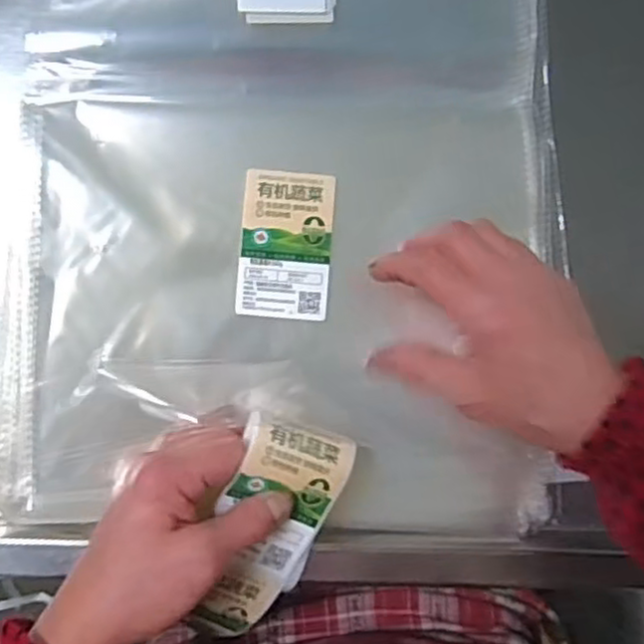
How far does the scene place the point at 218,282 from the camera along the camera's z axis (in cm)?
43.0

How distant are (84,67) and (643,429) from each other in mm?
359

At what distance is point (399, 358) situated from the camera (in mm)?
381

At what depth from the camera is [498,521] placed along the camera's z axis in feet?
1.44

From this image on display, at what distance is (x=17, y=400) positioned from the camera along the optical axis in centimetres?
39.4

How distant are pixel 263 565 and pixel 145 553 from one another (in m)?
0.09

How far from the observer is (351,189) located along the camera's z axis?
434 mm

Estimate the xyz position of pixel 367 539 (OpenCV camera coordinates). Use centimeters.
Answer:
(2.5, 12.5, 42.9)

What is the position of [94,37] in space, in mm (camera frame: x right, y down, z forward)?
(-142, -177, 407)

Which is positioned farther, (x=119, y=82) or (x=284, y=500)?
(x=119, y=82)

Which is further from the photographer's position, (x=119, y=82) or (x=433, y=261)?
(x=119, y=82)

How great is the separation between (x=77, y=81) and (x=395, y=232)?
8.60 inches

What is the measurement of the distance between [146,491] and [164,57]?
261 mm

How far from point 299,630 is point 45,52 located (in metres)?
0.41

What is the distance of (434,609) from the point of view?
19.99 inches

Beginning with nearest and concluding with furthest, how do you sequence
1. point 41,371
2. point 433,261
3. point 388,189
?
point 433,261, point 41,371, point 388,189

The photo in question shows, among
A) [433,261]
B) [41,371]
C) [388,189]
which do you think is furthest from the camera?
[388,189]

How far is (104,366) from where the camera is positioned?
1.340 ft

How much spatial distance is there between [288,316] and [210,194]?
9.0cm

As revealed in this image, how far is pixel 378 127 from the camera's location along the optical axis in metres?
0.43

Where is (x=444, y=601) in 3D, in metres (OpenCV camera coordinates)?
(0.081, 0.188, 0.510)

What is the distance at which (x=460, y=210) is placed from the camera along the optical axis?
438 mm

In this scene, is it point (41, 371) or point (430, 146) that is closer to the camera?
point (41, 371)
